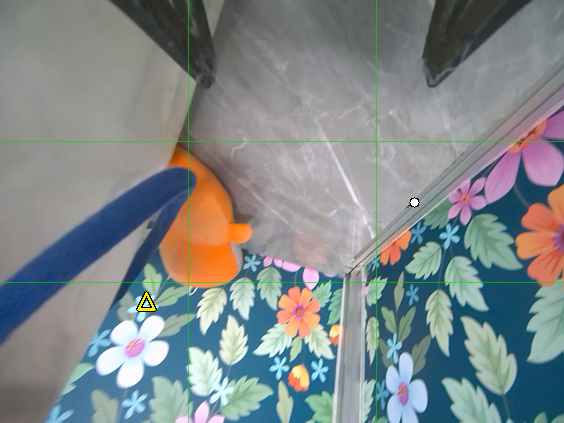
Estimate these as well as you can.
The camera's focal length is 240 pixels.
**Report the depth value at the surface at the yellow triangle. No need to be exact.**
441 mm

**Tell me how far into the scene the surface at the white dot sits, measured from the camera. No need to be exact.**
287 mm

